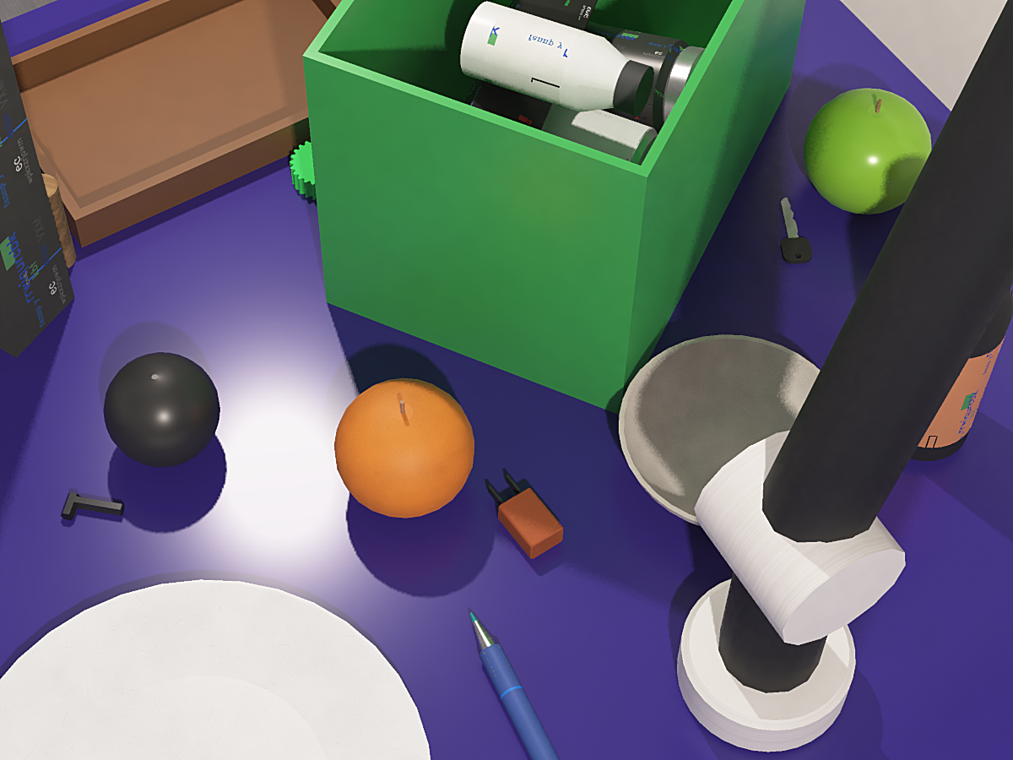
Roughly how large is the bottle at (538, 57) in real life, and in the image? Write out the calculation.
Actual size ≈ 11.4 cm
Endpoints: (465, 34), (649, 93)
Size in the image = sqrt((649 - 465)^2 + (93 - 34)^2) = 193 px
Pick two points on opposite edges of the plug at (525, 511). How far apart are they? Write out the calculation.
Actual size ≈ 2.6 cm
Endpoints: (506, 528), (540, 500)
Size in the image = sqrt((540 - 506)^2 + (528 - 500)^2) = 44 px
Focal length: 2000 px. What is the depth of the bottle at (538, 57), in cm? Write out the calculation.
Depth = focal length * actual size / size in the image = 2000 * 11.4 / 193 = 118.1 cm
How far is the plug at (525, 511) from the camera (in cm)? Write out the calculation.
Depth = focal length * actual size / size in the image = 2000 * 2.6 / 44 = 118.2 cm
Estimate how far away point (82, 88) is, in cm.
135.0
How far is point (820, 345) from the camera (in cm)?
124.1
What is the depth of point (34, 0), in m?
2.32
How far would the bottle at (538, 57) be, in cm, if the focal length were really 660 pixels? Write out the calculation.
Depth = focal length * actual size / size in the image = 660 * 11.4 / 193 = 39.0 cm
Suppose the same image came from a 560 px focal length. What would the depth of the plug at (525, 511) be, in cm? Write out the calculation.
Depth = focal length * actual size / size in the image = 560 * 2.6 / 44 = 33.1 cm
